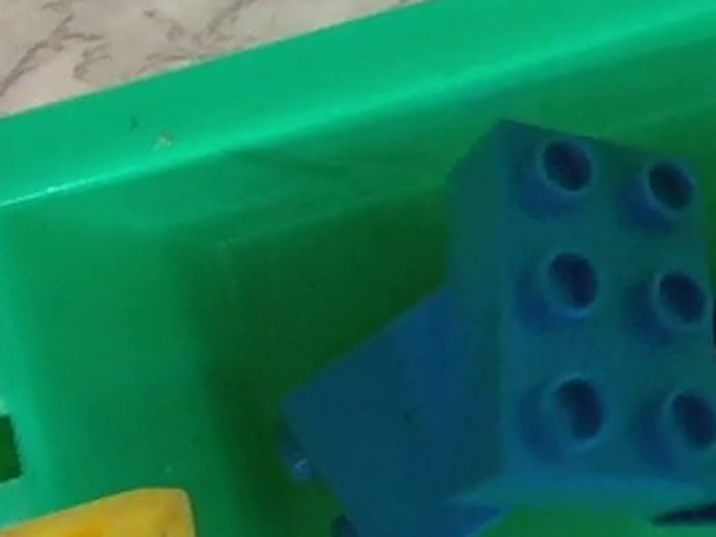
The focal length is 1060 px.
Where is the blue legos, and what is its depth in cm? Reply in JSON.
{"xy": [578, 324], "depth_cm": 13.3}
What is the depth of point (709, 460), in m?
0.132
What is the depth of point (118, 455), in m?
0.126
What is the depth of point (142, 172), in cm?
11.4
